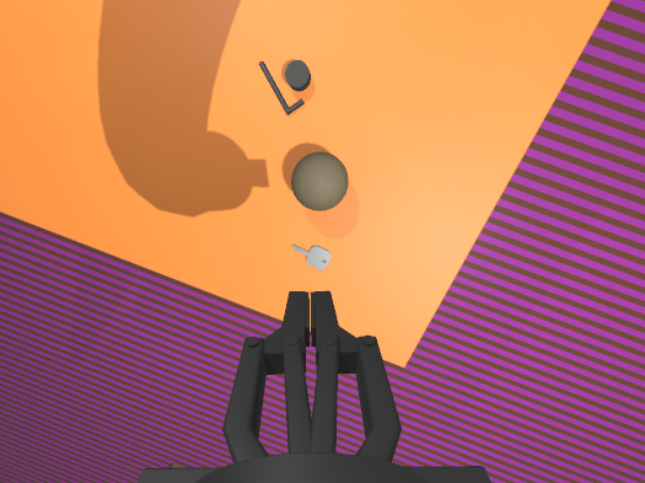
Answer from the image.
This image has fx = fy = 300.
Input: how much to nudge the hand left or right for the key at x=316, y=256
Output: right 10 mm
Input: How far forward along the tool axis does the hex key at x=278, y=91 sit relative to the gripper's fingertips?
Output: around 230 mm
Input: Does the cap at x=297, y=75 appear on the left or right relative to the tool tip?
Output: left
